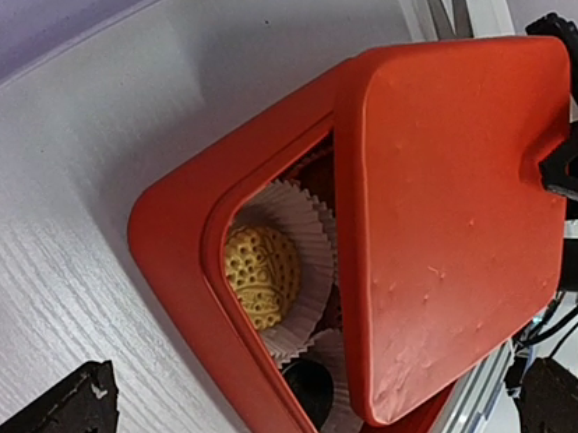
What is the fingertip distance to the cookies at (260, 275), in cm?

11.4

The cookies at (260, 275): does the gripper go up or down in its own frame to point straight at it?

down

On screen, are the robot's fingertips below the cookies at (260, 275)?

yes

